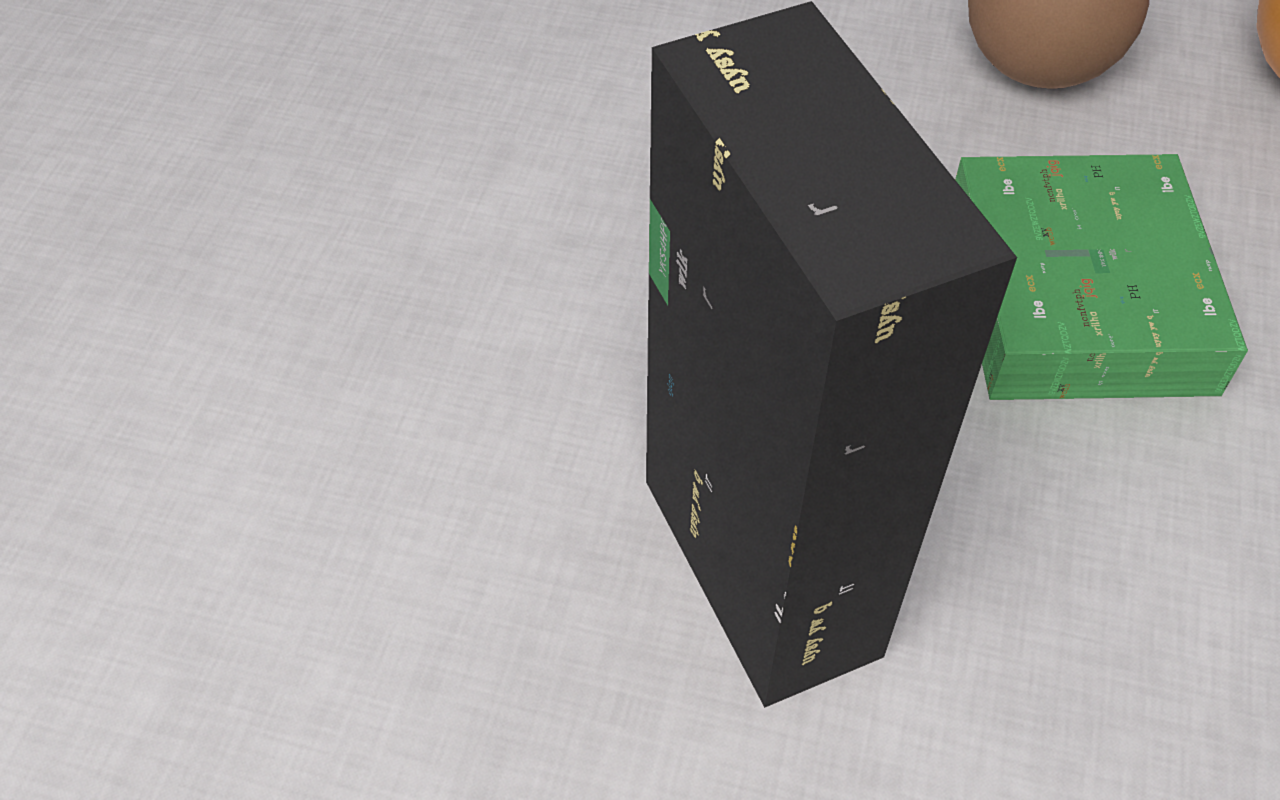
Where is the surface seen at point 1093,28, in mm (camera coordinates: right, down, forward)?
(165, -135, 503)

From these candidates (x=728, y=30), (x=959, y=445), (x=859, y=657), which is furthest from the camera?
(x=959, y=445)

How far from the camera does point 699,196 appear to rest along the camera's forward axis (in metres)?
0.302

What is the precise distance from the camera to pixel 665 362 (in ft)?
1.220

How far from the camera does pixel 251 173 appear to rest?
521 millimetres

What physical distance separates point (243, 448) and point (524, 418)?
9.1 cm

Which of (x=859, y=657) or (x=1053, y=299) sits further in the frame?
(x=1053, y=299)

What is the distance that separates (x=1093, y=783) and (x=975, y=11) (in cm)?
29.1

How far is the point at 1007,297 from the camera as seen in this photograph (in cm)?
45.2

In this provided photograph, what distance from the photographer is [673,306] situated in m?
0.348

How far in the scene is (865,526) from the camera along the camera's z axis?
0.329 m

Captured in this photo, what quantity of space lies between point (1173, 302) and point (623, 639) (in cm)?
21.0

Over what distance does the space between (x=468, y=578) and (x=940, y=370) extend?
18.6 centimetres

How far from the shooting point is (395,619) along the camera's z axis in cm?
41.2

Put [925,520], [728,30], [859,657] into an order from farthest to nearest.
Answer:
[859,657], [925,520], [728,30]

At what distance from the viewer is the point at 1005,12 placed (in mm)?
511

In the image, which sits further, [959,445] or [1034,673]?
[959,445]

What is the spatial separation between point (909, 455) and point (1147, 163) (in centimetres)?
23.5

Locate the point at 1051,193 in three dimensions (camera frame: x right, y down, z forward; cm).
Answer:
(14.2, -7.1, 48.0)

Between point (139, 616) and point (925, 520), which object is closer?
point (925, 520)

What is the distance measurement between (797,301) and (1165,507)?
220mm

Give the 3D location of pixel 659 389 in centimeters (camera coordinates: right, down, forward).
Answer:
(0.5, -0.3, 38.7)

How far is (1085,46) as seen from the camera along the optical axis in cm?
50.8
